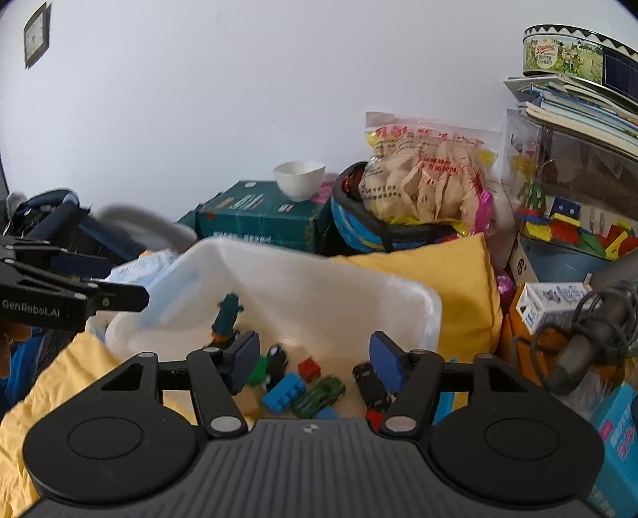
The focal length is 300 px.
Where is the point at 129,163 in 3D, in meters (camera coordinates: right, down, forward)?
(-0.627, -0.351, 0.797)

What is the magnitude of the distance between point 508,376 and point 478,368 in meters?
0.010

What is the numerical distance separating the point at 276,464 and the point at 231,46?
753 millimetres

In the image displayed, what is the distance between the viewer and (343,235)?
0.547m

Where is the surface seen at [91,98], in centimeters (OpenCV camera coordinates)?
(-79.3, -59.6, 67.2)

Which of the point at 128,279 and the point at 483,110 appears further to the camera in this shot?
the point at 483,110

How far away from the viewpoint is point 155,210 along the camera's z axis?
88.6 centimetres

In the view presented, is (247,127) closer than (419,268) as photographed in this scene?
No

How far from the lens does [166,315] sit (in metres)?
0.289

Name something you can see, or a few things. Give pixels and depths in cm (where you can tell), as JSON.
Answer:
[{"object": "red brick", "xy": [309, 369], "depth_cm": 33.0}, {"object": "white plastic bin", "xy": [359, 295], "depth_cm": 29.0}, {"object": "hair dryer", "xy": [586, 331]}, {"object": "green toy car", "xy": [319, 397], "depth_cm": 30.0}, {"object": "blue brick", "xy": [283, 393], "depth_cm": 30.0}]

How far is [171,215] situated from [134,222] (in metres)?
0.221

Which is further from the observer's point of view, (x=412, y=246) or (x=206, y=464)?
(x=412, y=246)

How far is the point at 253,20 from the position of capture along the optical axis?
474mm

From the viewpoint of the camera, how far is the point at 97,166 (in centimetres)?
84.2

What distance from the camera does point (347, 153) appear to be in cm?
61.6

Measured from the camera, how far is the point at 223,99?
2.003 ft

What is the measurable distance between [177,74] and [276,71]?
290mm

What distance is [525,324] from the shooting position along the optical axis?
0.934 ft
